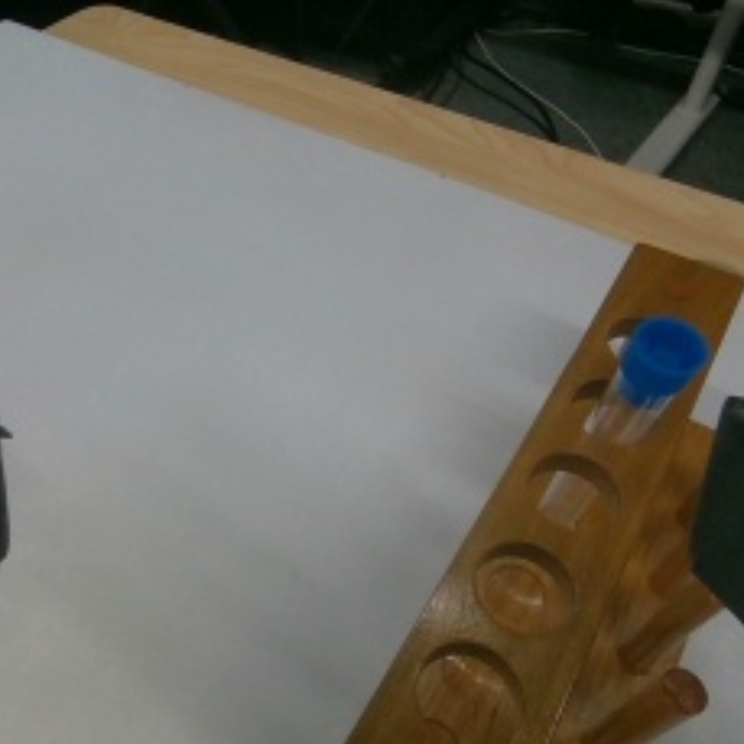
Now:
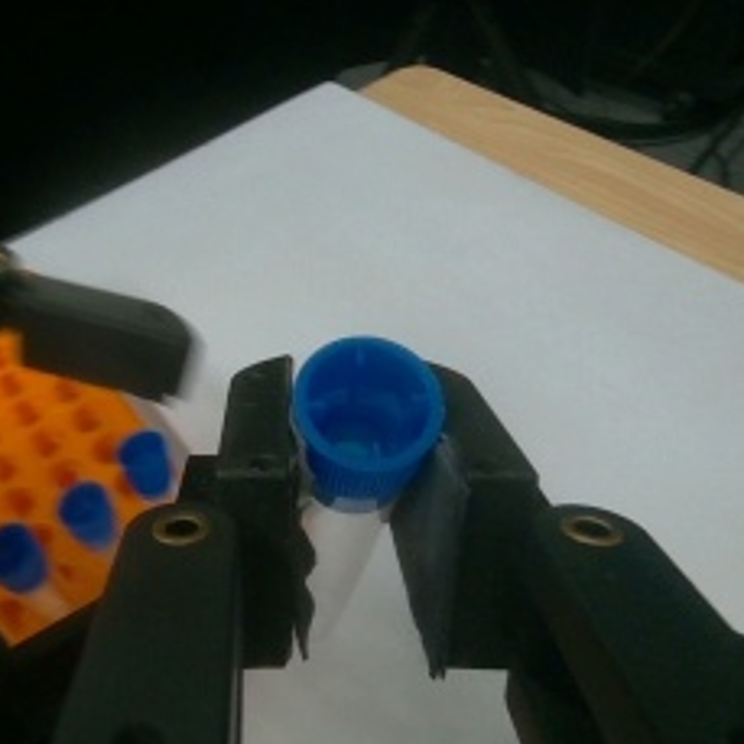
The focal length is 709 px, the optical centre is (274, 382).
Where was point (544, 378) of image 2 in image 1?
[208, 249]
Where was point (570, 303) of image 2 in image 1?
[231, 185]
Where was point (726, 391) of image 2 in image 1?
[362, 236]
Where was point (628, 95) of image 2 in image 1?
[347, 60]
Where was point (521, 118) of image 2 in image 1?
[197, 43]
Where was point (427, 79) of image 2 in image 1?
[109, 16]
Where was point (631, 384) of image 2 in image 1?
[284, 243]
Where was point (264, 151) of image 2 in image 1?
out of view
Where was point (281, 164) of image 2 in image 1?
out of view
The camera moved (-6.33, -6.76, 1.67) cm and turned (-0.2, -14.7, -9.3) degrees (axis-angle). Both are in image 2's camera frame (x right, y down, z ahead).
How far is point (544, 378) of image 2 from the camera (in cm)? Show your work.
Match in image 1: (208, 249)
Lens distortion: small
With the camera's turn undone = (208, 249) rotated by (0.2, 14.7, 9.3) degrees = (413, 251)
Shift in x = 413 − 544 = -131 px
Pixels from centre = 413 − 274 = 139 px
Depth = (focal length × move right − pixels from centre × move ahead) / shift = (709 × (-6.33) − 139 × 1.67) / (-131) = (-4487.97 − 232.13) / (-131) = -4720.1 / (-131) = 36.0 cm
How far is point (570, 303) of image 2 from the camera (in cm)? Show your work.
Match in image 1: (231, 185)
Lens distortion: small
With the camera's turn undone = (231, 185) rotated by (0.2, 14.7, 9.3) degrees = (448, 188)
Shift in x = 448 − 570 = -122 px
Pixels from centre = 448 − 274 = 174 px
Depth = (focal length × move right − pixels from centre × move ahead) / shift = (709 × (-6.33) − 174 × 1.67) / (-122) = (-4487.97 − 290.58) / (-122) = -4778.55 / (-122) = 39.2 cm
